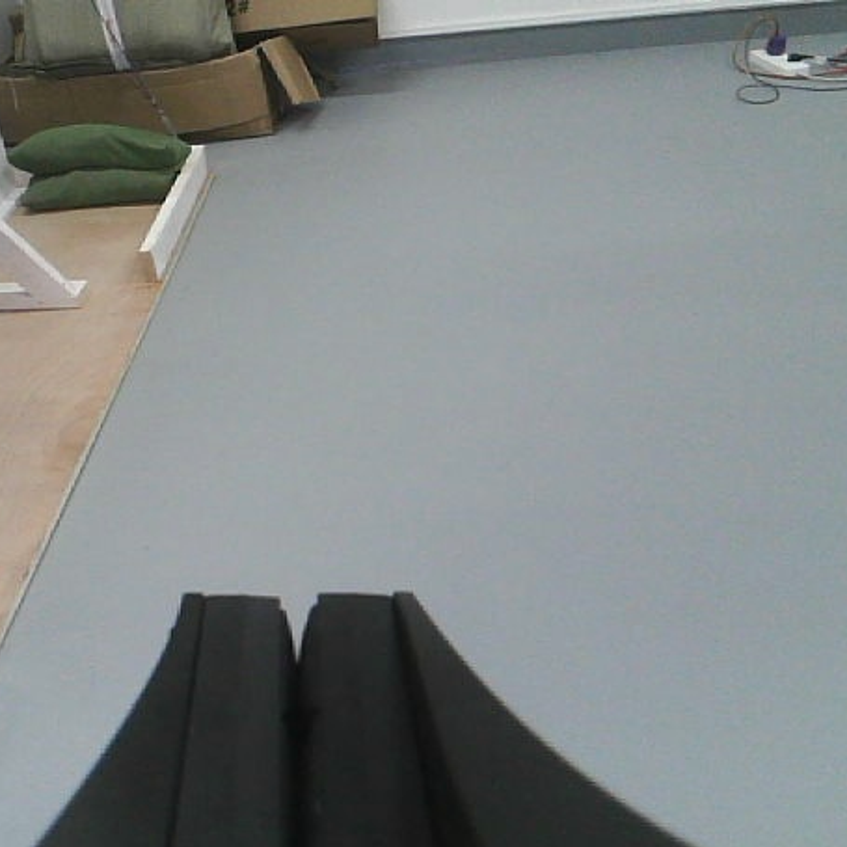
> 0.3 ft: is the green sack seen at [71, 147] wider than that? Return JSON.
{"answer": true}
